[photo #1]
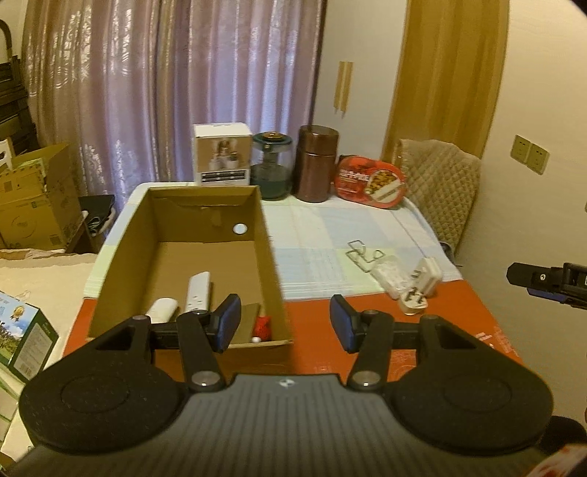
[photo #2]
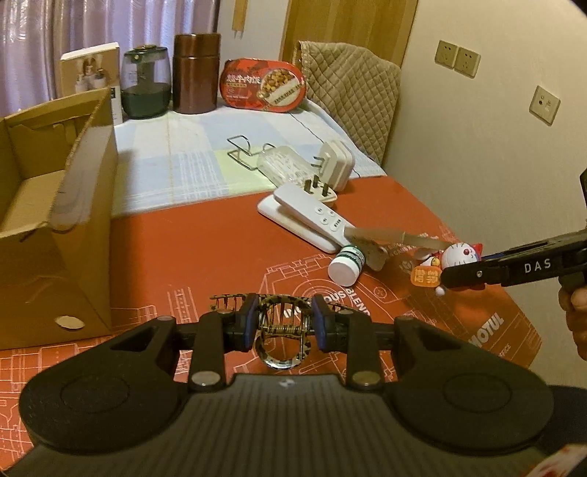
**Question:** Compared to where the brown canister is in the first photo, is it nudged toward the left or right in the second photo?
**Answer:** Left

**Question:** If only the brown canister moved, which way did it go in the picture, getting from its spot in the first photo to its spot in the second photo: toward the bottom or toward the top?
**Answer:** Toward the top

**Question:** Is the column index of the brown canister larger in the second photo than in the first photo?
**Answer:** No

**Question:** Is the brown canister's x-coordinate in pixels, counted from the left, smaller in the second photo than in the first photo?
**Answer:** Yes

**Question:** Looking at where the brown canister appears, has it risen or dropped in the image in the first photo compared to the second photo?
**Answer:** Dropped

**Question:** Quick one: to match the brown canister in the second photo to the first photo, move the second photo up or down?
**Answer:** Down

